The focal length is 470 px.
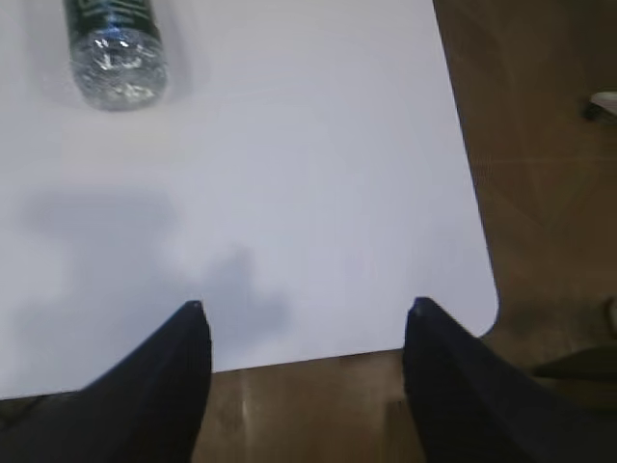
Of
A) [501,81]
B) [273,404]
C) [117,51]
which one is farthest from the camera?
[501,81]

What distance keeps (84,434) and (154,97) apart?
0.31 m

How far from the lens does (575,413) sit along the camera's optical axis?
0.07 metres

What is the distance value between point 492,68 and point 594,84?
353 mm

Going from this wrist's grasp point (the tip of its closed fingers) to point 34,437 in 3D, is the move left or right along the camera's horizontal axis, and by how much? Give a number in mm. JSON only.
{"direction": "left", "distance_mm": 37}

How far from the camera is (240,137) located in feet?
1.19

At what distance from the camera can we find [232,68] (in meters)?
0.38

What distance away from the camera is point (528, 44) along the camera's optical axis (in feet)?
4.80

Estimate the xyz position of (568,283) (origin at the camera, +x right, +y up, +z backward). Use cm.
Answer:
(68.1, -18.4, -126.3)

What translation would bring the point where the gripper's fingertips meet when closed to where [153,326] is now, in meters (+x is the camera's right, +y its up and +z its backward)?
(-0.101, -0.048, -0.187)

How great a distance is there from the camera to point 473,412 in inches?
3.00

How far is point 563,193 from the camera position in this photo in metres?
1.34

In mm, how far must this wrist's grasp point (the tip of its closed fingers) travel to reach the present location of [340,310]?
224

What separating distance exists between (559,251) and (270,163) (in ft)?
3.83

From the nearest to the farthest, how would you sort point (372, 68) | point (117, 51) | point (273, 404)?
1. point (117, 51)
2. point (372, 68)
3. point (273, 404)

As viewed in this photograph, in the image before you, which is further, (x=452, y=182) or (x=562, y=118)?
(x=562, y=118)

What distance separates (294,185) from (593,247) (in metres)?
1.24

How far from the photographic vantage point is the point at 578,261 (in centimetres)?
128.8

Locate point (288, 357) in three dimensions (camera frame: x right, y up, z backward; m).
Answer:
(-0.015, -0.098, -0.322)

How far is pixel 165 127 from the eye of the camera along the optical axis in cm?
35.0

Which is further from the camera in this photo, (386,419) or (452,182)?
(386,419)

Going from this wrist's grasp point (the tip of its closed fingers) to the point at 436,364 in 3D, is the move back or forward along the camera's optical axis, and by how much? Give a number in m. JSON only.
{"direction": "back", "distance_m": 0.026}

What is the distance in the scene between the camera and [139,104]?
13.41 inches

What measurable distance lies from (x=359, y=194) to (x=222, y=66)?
14.9 centimetres

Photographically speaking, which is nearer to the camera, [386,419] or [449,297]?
[449,297]

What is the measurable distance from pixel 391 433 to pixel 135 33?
0.97m

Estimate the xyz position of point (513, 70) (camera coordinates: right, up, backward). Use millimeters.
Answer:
(602, 424, -1419)
